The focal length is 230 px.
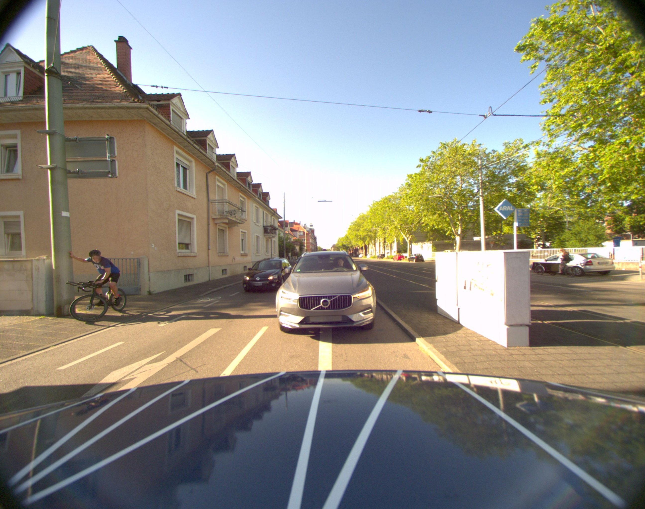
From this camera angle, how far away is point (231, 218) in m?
15.0

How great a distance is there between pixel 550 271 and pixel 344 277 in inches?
628

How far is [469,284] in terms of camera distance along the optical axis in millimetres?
4010

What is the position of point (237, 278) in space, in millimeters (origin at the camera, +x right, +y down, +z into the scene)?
(-6304, 1546, 16501)

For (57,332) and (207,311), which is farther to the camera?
(207,311)

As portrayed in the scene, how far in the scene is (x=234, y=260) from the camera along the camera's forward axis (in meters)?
18.0

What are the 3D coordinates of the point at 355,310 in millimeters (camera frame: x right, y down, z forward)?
(537, 892, 3798)

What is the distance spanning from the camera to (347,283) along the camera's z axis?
4693 mm

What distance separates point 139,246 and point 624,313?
15.2m

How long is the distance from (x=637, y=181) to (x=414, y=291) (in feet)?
51.8

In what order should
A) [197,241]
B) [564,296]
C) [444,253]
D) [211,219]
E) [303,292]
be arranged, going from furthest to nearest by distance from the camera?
[444,253], [211,219], [197,241], [564,296], [303,292]

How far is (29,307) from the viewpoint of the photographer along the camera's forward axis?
5768 mm

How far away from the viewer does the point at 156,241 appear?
975 centimetres

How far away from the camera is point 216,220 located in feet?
48.4

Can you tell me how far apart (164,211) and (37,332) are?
6.39 m

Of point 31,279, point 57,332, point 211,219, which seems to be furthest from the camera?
point 211,219

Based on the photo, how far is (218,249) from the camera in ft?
51.8

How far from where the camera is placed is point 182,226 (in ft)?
38.9

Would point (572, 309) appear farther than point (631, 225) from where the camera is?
No

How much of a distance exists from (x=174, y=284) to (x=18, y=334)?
19.0 feet

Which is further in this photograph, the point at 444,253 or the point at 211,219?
the point at 444,253

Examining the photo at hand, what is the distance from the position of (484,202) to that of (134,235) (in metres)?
33.5

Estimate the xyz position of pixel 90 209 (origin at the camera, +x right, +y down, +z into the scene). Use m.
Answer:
(-9.45, -1.92, 9.19)
